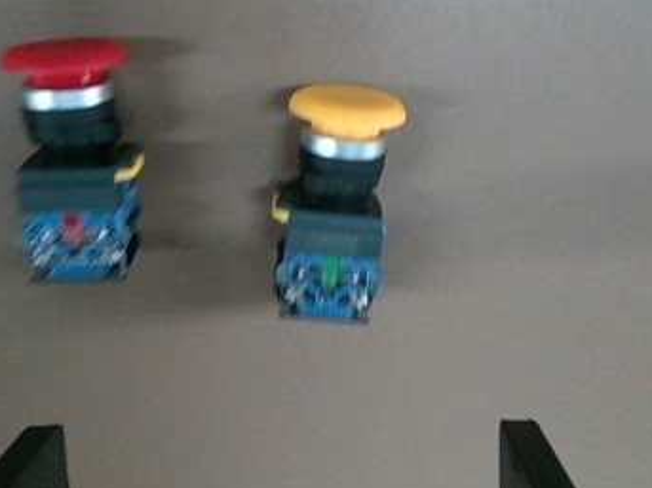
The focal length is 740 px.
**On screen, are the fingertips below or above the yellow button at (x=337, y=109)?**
Below.

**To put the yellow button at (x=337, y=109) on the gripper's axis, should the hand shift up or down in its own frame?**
Up.

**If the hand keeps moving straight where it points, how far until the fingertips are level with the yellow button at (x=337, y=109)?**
0.083 meters.

